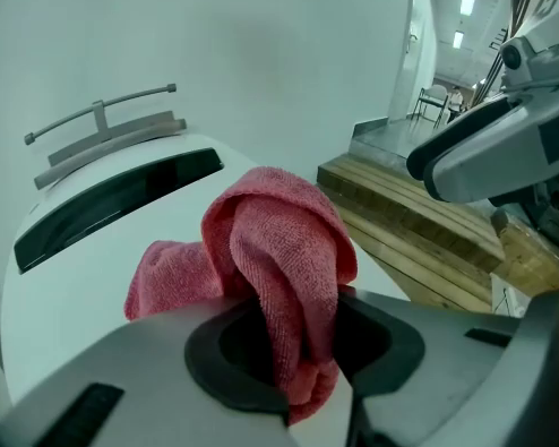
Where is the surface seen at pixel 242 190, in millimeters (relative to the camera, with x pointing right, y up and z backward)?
(-19, 17, -86)

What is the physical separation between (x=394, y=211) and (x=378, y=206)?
0.080m

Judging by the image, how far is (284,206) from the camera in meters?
0.083

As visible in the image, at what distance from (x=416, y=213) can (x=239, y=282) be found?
0.828 meters

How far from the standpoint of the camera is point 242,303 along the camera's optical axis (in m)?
0.082

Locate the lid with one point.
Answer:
(87,263)

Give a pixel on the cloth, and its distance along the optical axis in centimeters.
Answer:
(275, 251), 7.7 centimeters

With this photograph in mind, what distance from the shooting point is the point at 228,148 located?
10.24 inches

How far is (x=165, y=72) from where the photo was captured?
0.254m

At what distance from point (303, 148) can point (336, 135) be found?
294mm

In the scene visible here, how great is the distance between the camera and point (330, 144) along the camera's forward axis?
2.830 feet

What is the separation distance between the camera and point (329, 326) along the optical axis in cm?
7.9

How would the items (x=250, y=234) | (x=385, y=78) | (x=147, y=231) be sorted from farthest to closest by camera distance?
(x=385, y=78)
(x=147, y=231)
(x=250, y=234)

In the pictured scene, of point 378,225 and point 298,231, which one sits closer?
point 298,231

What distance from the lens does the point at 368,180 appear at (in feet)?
2.626

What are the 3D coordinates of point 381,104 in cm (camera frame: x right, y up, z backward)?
(86.6, 100.9, -109.0)

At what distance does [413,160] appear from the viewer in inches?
3.93

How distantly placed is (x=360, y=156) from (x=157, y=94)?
1099mm
